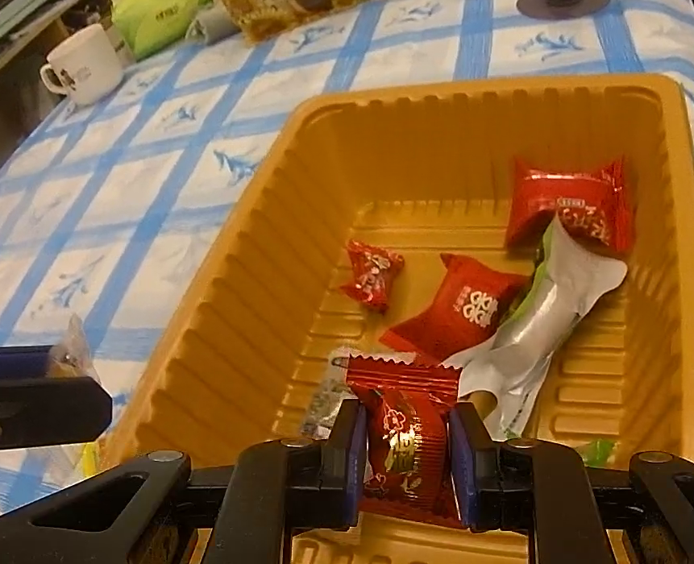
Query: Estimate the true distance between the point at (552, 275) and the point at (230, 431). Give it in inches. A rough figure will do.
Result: 6in
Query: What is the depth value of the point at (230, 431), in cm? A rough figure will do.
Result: 26cm
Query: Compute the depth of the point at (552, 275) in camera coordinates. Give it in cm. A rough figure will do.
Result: 25cm
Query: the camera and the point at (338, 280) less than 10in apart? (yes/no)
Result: No
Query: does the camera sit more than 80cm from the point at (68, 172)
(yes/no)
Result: No
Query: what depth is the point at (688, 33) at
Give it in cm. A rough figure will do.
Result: 41cm
